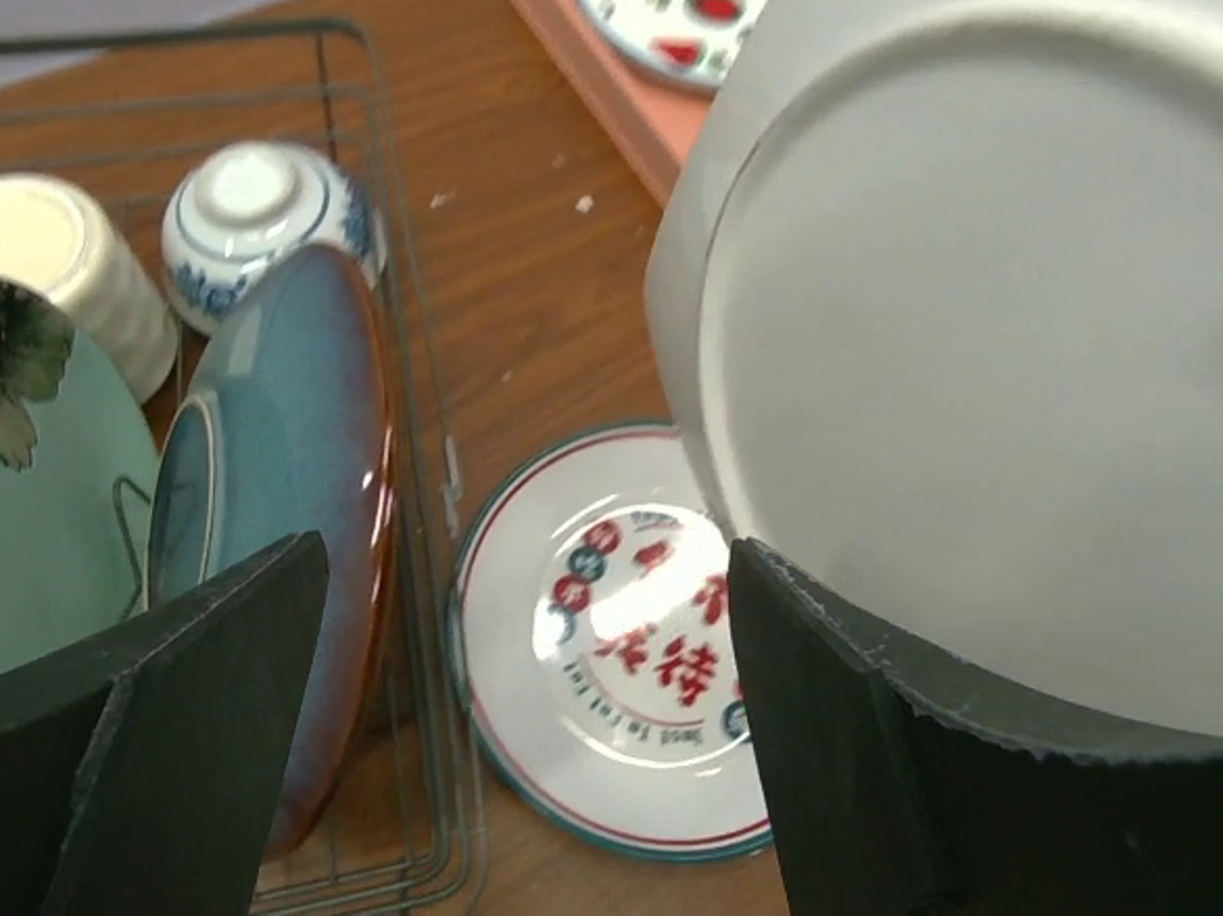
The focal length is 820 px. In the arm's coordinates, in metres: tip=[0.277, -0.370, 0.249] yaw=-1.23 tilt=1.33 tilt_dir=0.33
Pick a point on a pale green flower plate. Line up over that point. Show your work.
Pale green flower plate: pixel (19, 437)
Spot straight below the gripper: (525, 728)
Gap right in the image ≈ -0.186 m
Gap up in the image ≈ 0.085 m
Image right, in the arm's axes = (cos(yaw), sin(yaw)) = (cos(-1.23), sin(-1.23)) = (0.334, -0.942)
Image up, in the arm's axes = (-sin(yaw), cos(yaw)) = (0.942, 0.334)
Move = gap right × image right + gap up × image up = -0.186 × (0.334, -0.942) + 0.085 × (0.942, 0.334) = (0.018, 0.204) m
Goal = tip + move = (0.277, -0.370) + (0.018, 0.204) = (0.295, -0.166) m
Distance to move = √(0.018² + 0.204²) = 0.205 m
Lined up before moving (within 0.02 m)? 0.205 ≥ 0.02, so no
